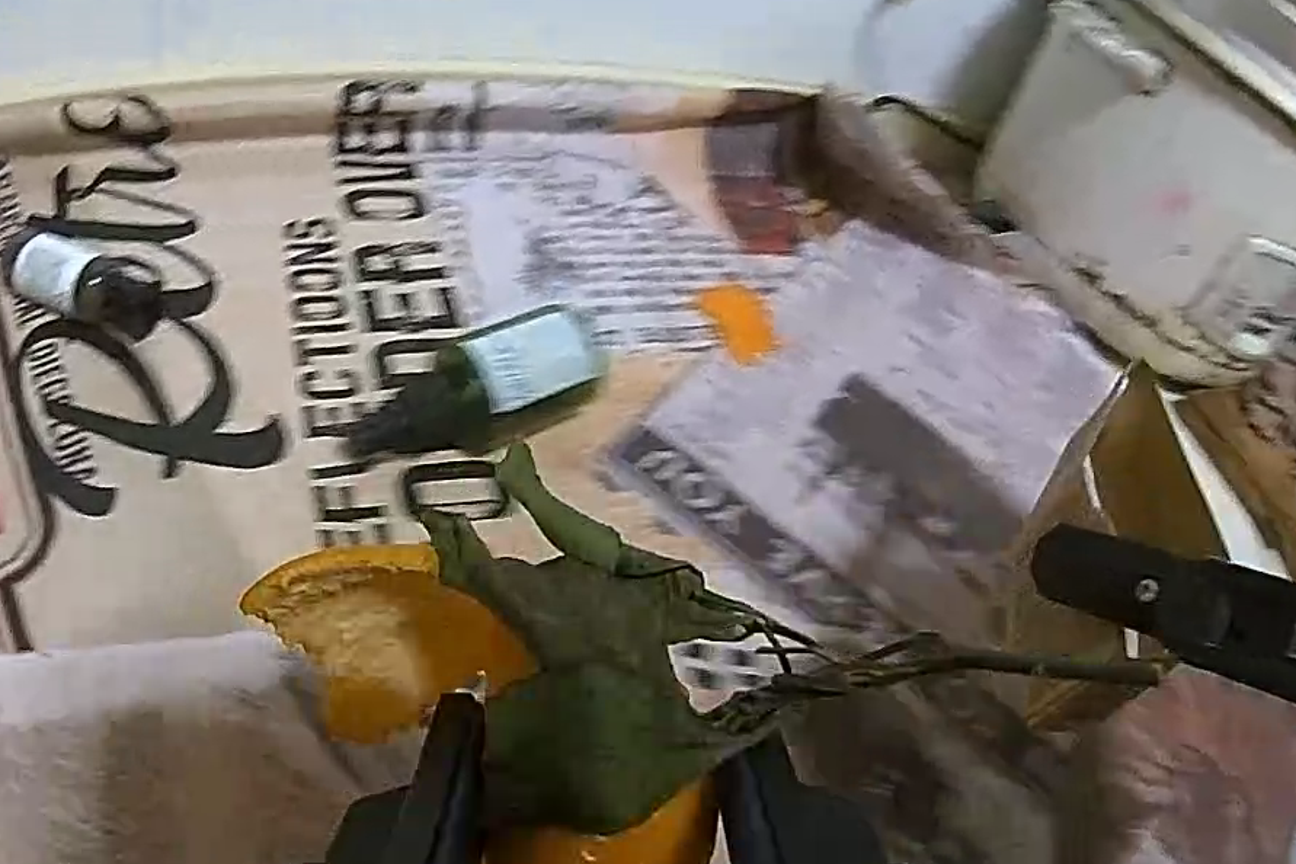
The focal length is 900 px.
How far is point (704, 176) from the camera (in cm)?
48.8
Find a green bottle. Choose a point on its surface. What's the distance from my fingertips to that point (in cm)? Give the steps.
Where the fingertips would meet: pixel (608, 731), depth ≈ 13.1 cm
Green bottle: pixel (512, 376), depth ≈ 29.6 cm
Ahead = object depth - fingertip depth = 29.6 - 13.1 = 16.5 cm
Right of the fingertips ≈ -3.2 cm
Down from the fingertips ≈ -7.5 cm
Distance = √(ahead² + right² + down²) = √(16.5² + (-3.2)² + (-7.5)²) = 18.4 cm
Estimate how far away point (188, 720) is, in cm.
22.9
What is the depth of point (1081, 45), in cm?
41.1
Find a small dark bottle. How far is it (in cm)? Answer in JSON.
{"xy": [76, 278], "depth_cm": 29.2}
